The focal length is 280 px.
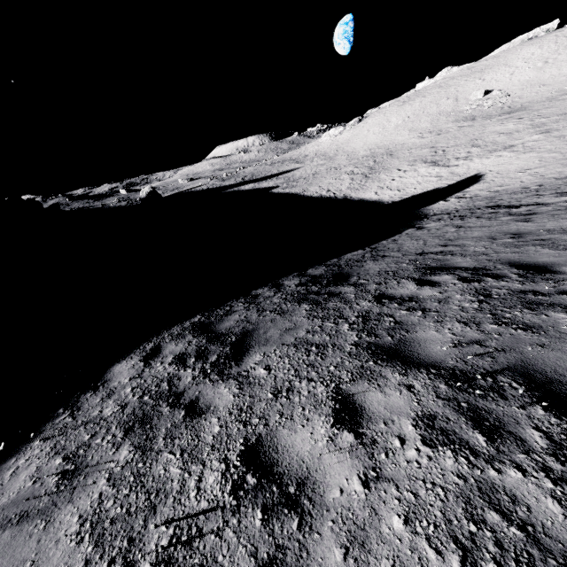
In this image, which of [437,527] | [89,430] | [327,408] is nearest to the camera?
[437,527]

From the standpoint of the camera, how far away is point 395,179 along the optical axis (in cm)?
3559

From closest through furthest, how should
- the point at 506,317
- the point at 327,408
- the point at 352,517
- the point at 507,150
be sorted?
the point at 352,517 → the point at 327,408 → the point at 506,317 → the point at 507,150

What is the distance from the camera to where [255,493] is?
247cm

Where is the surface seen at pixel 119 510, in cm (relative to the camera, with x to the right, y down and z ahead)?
(-153, 211, 264)

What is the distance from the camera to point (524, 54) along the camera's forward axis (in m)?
53.8

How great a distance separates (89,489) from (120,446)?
1.63 ft

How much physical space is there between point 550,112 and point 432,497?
4950 centimetres

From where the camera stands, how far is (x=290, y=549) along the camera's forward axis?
2.02m

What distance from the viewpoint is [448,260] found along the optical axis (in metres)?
7.58

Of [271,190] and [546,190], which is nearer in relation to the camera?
[546,190]

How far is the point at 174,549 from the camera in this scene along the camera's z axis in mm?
2217

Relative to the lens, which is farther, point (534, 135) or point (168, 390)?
point (534, 135)

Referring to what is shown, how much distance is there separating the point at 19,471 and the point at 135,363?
7.03 ft

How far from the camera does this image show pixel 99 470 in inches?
123

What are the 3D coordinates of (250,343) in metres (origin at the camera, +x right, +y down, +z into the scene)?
(-0.59, 1.06, 5.05)

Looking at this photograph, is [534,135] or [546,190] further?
[534,135]

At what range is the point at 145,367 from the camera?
5129 mm

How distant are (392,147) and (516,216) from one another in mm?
46374

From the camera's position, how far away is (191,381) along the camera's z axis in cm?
436

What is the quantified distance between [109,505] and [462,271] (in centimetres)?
711

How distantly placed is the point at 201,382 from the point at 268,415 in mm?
1461

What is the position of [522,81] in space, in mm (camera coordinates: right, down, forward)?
(41294, -35011, 49031)
